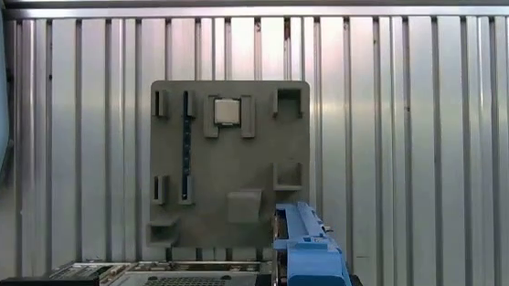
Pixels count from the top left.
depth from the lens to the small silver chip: 46.5 cm.
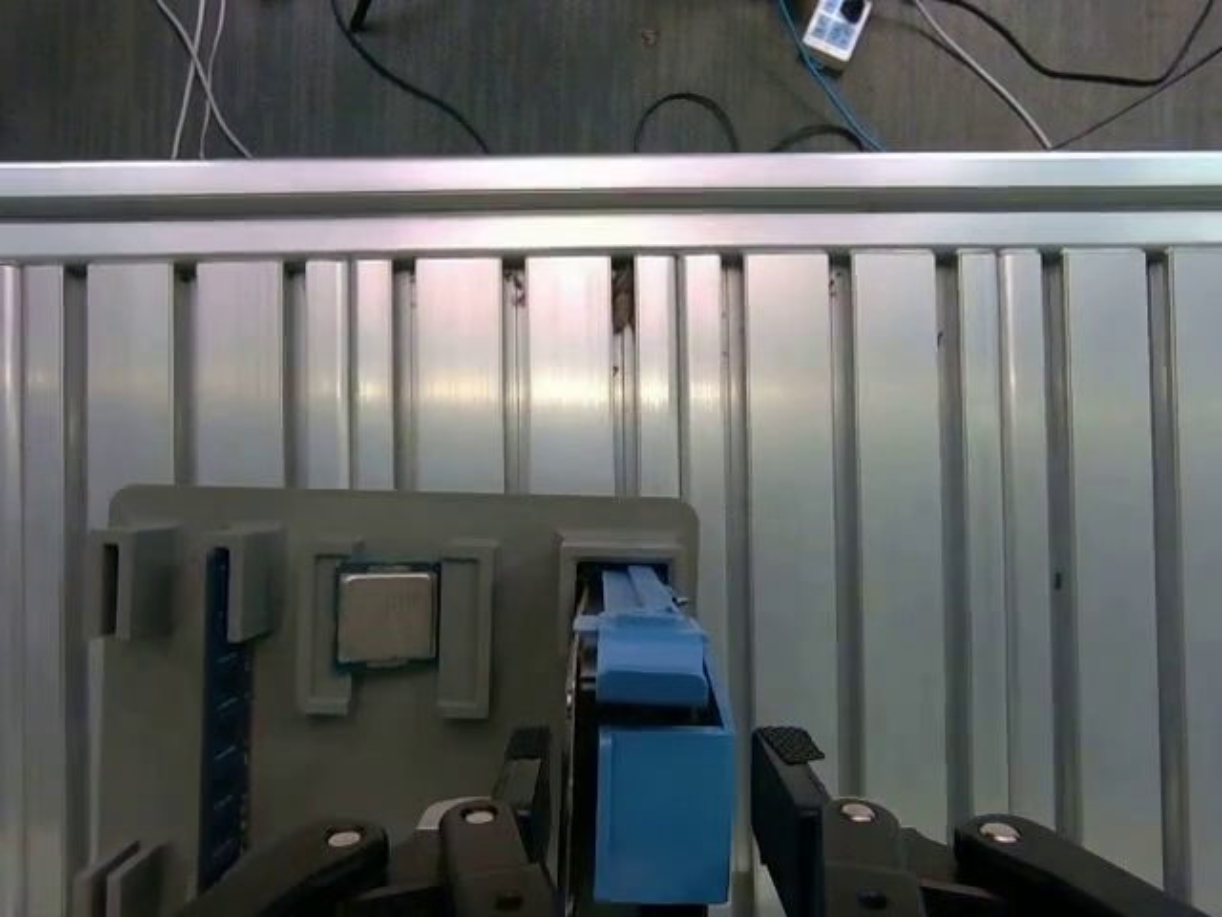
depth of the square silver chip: 25.4 cm.
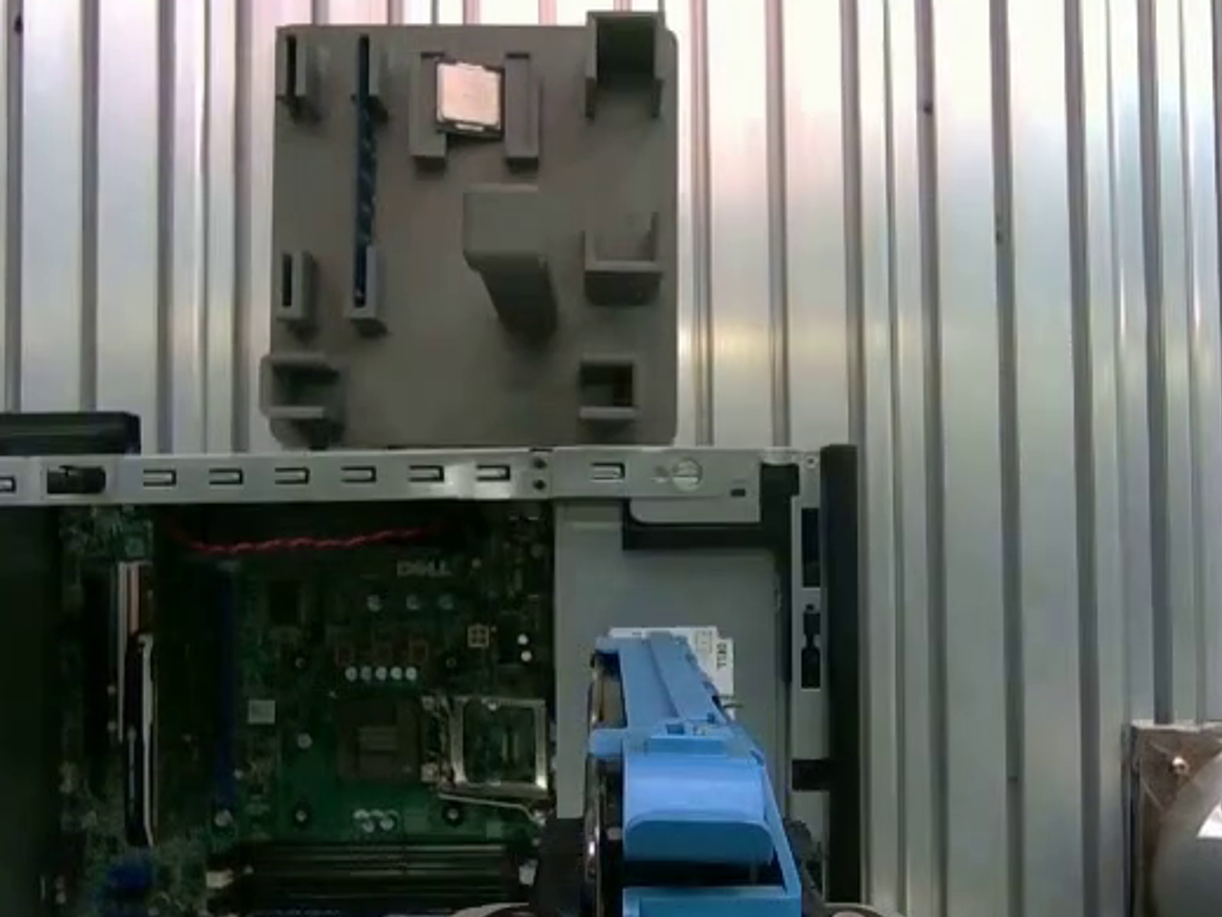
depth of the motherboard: 45.9 cm.
